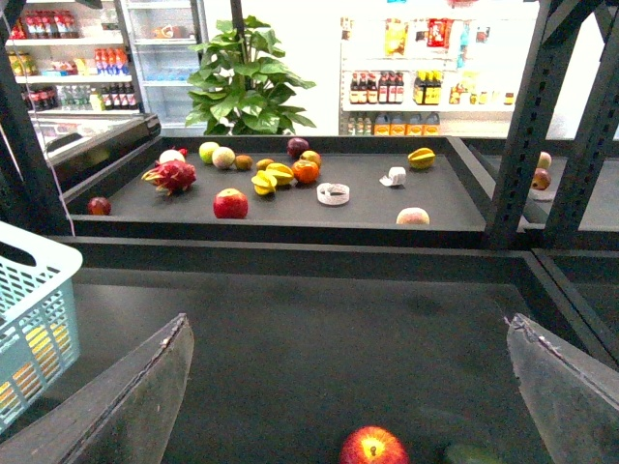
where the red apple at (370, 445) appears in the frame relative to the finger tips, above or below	below
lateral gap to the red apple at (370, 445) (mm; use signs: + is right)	63
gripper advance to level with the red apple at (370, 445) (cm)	18.8
